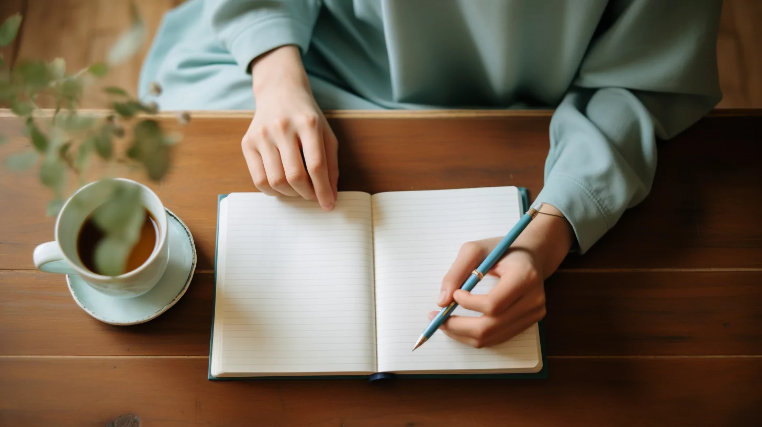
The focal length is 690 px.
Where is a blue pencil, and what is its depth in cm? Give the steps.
Pixel: (480, 272)
Opposite edges: (413, 350), (539, 203)
Apparent size = sqrt((539 - 413)^2 + (350 - 203)^2) = 194 px
True size ≈ 16.9 cm
Distance = focal length * true size / apparent size = 690 * 16.9 / 194 = 60.1 cm
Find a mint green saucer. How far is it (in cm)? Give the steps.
Pixel: (150, 298)
Opposite edges: (92, 315), (194, 253)
Apparent size = sqrt((194 - 92)^2 + (315 - 253)^2) = 119 px
True size ≈ 10.7 cm
Distance = focal length * true size / apparent size = 690 * 10.7 / 119 = 62.0 cm
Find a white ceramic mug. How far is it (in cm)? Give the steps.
Pixel: (69, 233)
Opposite edges: (34, 248), (168, 256)
Apparent size = sqrt((168 - 34)^2 + (256 - 248)^2) = 134 px
True size ≈ 10.5 cm
Distance = focal length * true size / apparent size = 690 * 10.5 / 134 = 54.1 cm
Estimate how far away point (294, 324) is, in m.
0.60
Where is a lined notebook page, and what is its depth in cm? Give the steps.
Pixel: (423, 269)
Opposite edges: (430, 191), (444, 370)
Apparent size = sqrt((444 - 430)^2 + (370 - 191)^2) = 180 px
True size ≈ 16.3 cm
Distance = focal length * true size / apparent size = 690 * 16.3 / 180 = 62.5 cm
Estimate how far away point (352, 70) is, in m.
0.77
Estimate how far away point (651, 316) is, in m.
0.63
